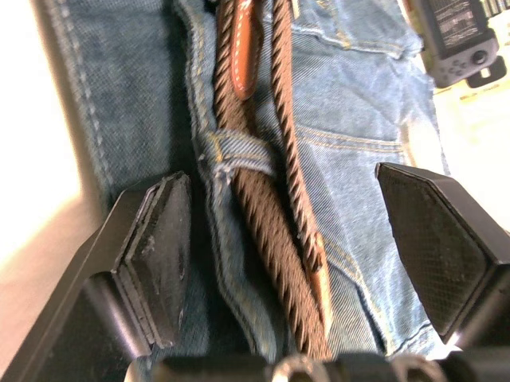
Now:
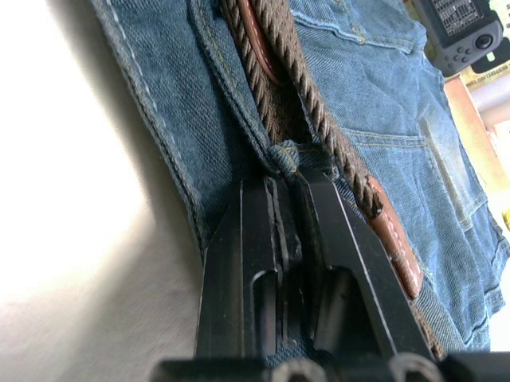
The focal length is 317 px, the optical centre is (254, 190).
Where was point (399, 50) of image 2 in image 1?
[387, 55]
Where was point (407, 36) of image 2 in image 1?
[397, 42]
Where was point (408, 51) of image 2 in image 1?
[397, 56]
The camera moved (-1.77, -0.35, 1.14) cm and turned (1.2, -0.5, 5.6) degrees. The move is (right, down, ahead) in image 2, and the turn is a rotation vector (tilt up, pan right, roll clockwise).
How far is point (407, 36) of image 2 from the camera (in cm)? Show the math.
Match in image 1: (397, 42)
Lens distortion: small
Without the rotation = (397, 42) rotated by (-1.2, 0.5, -5.6) degrees = (384, 36)
Shift in x = 384 - 407 = -23 px
Pixels from centre = 384 - 254 = 130 px
Depth = (focal length · move right - pixels from centre · move ahead) / shift = (317 · (-1.77) - 130 · 1.14) / (-23) = (-561.09 - 148.2) / (-23) = -709.29 / (-23) = 30.8 cm
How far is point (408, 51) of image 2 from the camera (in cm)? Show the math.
Match in image 1: (397, 56)
Lens distortion: small
Without the rotation = (397, 56) rotated by (-1.2, 0.5, -5.6) degrees = (386, 50)
Shift in x = 386 - 408 = -22 px
Pixels from centre = 386 - 254 = 132 px
Depth = (focal length · move right - pixels from centre · move ahead) / shift = (317 · (-1.77) - 132 · 1.14) / (-22) = (-561.09 - 150.48) / (-22) = -711.57 / (-22) = 32.3 cm
